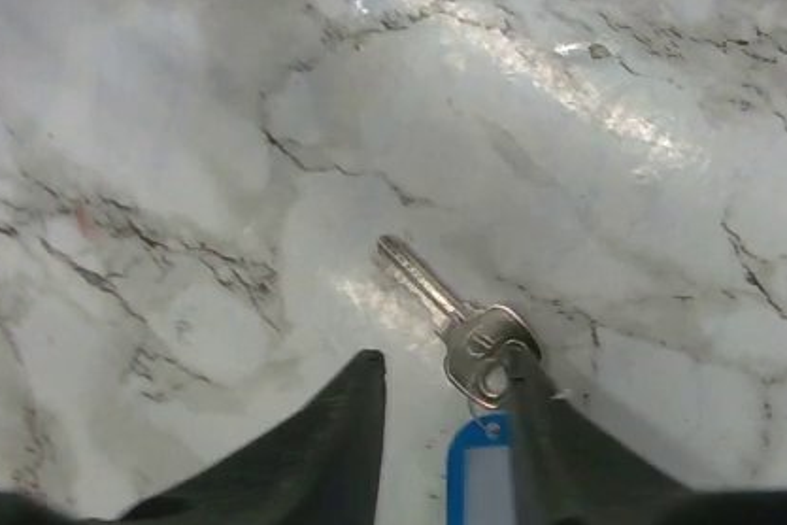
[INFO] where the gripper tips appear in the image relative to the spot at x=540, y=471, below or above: above
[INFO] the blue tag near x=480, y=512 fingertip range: 5 centimeters
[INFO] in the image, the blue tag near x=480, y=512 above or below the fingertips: below
